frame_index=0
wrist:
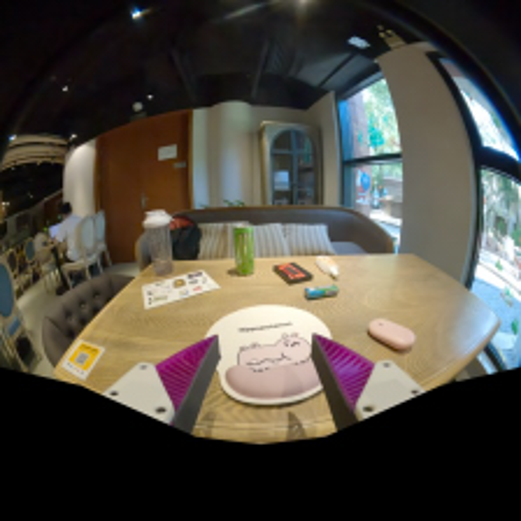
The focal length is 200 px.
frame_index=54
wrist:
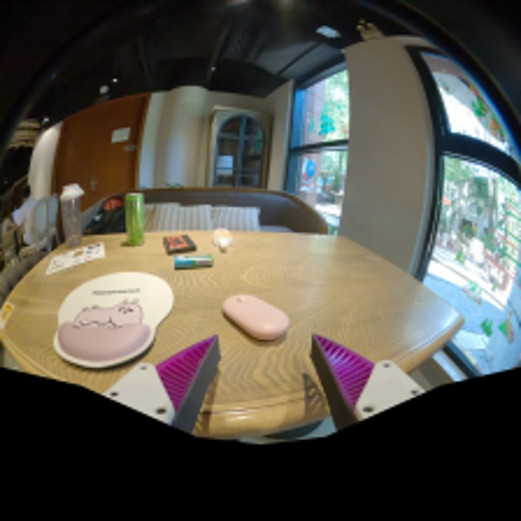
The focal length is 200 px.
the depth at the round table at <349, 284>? about 16.0 inches
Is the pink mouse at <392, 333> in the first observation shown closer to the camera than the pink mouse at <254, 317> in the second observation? no
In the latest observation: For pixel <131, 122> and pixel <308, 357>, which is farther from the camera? pixel <131, 122>
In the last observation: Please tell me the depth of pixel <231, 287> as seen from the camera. about 14.3 inches
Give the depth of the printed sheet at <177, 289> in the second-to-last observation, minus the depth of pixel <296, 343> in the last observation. 11.7 inches
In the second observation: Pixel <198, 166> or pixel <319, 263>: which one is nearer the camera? pixel <319, 263>
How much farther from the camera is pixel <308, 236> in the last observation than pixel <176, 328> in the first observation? 14.7 inches
